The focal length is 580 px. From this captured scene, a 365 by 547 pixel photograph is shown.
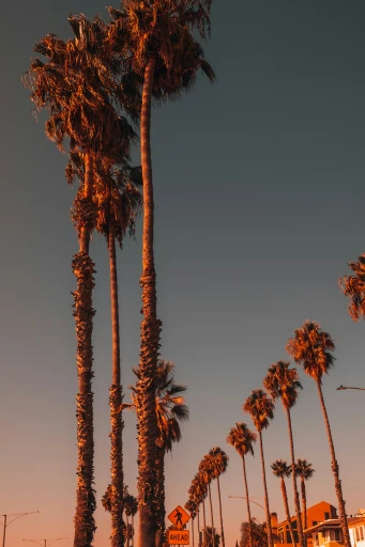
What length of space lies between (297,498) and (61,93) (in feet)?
157

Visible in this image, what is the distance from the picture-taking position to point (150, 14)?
2262 cm

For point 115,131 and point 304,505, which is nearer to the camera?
point 115,131

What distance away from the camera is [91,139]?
24762mm

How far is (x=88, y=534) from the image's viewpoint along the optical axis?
20.0 metres

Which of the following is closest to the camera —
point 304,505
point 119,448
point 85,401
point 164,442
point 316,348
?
point 85,401

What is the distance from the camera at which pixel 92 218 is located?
24.6 m

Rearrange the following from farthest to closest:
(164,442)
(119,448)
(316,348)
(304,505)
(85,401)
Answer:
(304,505) > (316,348) > (164,442) > (119,448) > (85,401)

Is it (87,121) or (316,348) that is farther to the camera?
(316,348)

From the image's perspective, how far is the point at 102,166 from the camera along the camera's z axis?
28090 millimetres

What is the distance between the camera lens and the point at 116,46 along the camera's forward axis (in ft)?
79.1

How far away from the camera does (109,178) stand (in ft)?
101

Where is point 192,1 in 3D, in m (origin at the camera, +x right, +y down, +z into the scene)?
(0.35, -10.15, 22.97)

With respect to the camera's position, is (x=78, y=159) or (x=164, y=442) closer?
(x=78, y=159)

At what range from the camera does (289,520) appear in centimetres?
6324

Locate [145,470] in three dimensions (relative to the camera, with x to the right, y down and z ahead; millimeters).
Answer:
(-1147, 6037, 17395)

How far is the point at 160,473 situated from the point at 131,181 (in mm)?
19225

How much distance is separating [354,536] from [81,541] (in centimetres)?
5034

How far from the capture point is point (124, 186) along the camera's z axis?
31.5 m

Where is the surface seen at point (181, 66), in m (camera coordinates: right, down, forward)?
(-0.05, -7.89, 23.26)

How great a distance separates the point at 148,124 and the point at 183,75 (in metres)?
3.06

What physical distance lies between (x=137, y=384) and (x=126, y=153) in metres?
12.9

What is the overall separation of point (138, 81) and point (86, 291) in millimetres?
9418
